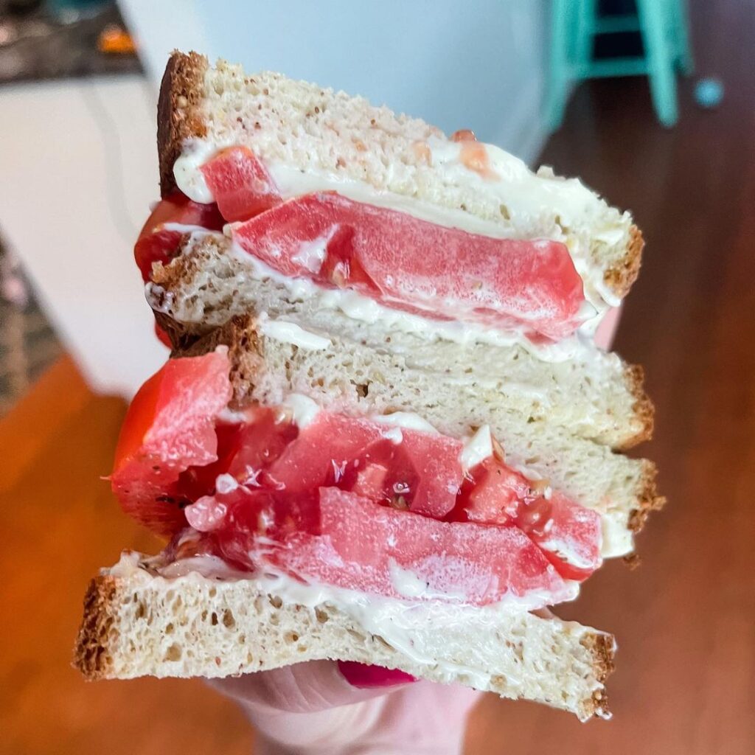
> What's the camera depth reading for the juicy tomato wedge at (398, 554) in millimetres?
194
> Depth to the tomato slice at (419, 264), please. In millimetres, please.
198
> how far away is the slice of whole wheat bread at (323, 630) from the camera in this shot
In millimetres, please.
200
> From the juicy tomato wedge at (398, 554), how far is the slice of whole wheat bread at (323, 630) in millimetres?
21
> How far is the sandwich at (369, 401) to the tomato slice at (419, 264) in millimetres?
27
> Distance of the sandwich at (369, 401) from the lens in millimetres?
203
